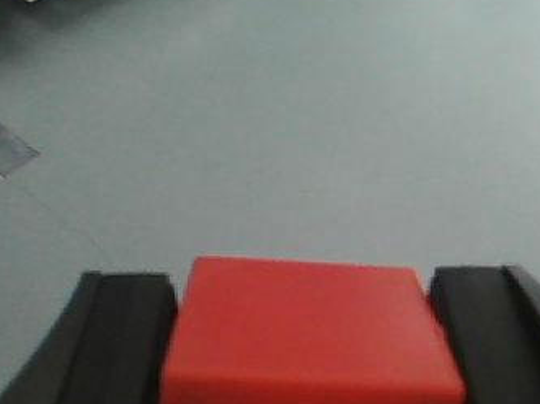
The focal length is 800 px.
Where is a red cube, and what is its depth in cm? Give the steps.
Position in the image: (307, 391)
Edges: (160, 389), (465, 389)
Size in the image = 465 − 160 = 305 px
True size ≈ 3.6 cm
Distance = focal length × true size / size in the image = 800 × 3.6 / 305 = 9.4 cm
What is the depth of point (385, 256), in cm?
137.4
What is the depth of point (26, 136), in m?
1.553
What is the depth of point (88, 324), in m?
0.106
